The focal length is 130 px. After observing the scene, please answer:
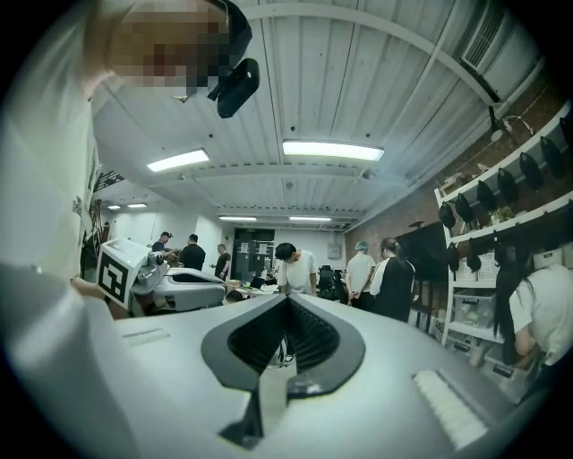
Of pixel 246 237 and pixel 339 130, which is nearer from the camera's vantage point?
pixel 339 130

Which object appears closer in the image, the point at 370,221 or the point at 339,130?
the point at 339,130

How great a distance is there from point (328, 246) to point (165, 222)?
530.4 cm

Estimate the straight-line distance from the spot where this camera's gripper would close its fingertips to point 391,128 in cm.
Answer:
191.2

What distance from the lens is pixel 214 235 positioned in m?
4.08

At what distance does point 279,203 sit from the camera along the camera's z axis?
3.70 metres

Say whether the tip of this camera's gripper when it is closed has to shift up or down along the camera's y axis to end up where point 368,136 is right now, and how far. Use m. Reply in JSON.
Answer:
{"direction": "up", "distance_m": 1.246}

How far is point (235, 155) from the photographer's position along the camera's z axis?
6.407ft

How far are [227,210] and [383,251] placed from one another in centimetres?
421.2

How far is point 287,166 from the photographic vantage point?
2138 millimetres

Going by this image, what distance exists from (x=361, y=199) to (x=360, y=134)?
6.753 ft

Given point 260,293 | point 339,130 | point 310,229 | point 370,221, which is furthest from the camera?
point 310,229

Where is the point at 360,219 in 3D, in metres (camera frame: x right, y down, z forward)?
(2.252, -0.251, 3.927)

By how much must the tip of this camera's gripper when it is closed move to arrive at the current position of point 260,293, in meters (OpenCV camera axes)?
(-0.419, 0.980, 1.848)

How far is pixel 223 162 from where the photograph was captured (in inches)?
82.97

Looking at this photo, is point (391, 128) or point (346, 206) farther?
point (346, 206)

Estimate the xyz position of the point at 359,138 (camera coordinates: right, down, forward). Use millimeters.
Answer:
(951, -1188, 1494)

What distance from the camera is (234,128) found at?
1.45 meters

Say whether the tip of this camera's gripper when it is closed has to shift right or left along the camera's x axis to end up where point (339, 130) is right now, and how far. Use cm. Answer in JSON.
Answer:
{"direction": "right", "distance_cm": 65.5}

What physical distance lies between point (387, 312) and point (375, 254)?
261.2 centimetres

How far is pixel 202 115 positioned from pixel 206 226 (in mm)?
3190

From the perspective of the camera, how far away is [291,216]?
12.630ft

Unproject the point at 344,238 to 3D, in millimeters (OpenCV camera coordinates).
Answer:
(1911, 369, 4409)

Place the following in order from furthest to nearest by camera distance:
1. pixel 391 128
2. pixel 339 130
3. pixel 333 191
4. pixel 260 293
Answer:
1. pixel 333 191
2. pixel 260 293
3. pixel 339 130
4. pixel 391 128

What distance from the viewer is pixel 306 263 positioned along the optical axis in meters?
1.55

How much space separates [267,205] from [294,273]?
2.74 m

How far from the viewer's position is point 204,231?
11.921 ft
